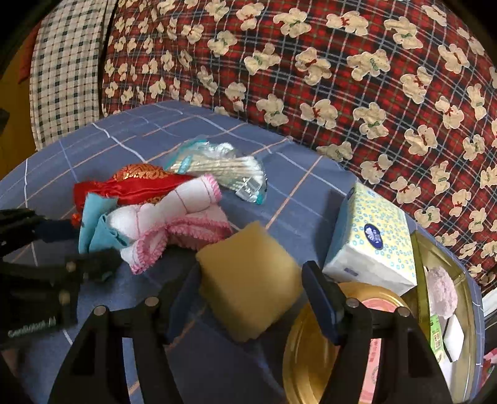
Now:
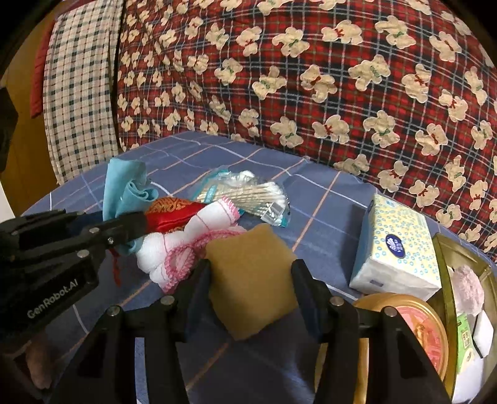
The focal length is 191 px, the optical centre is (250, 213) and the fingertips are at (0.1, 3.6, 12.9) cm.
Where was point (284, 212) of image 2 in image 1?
[260, 189]
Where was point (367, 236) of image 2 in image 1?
[345, 222]
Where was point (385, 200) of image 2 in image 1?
[366, 190]
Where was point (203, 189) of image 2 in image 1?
[178, 158]
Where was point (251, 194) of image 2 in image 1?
[228, 167]
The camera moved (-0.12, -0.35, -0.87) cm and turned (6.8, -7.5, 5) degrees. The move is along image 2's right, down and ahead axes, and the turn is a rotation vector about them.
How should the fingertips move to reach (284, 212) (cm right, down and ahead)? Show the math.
In image 1: (260, 189)
Lens distortion: small
Corrected for the turn = (260, 189) rotated by (-6.8, 7.5, -5) degrees = (284, 210)
Shift in y = 210 − 212 = -2 px, too small to triangulate
Depth ≈ 21.9 cm
Right of the camera = (x − centre x) × depth / focal length = (284 − 250) × 21.9 / 191 = 3.9 cm
Down from the camera = (y − centre y) × depth / focal length = (212 − 213) × 21.9 / 191 = -0.1 cm
From the fingertips = (right, down, depth) − fingertips = (3.9, -0.1, 21.9) − (0.1, 3.6, 12.9) = (3.8, -3.7, 9.0) cm
If I closed now, would that point be between the fingertips? no
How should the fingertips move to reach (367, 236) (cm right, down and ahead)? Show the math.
In image 1: (345, 222)
Lens distortion: too large to triangulate
Depth ≈ 17.4 cm
Right of the camera ≈ 12.3 cm
Down from the camera ≈ 2.3 cm
From the fingertips = (right, down, depth) − fingertips = (12.3, 2.3, 17.4) − (0.1, 3.6, 12.9) = (12.2, -1.3, 4.5) cm
If I closed now, would that point be between the fingertips? no
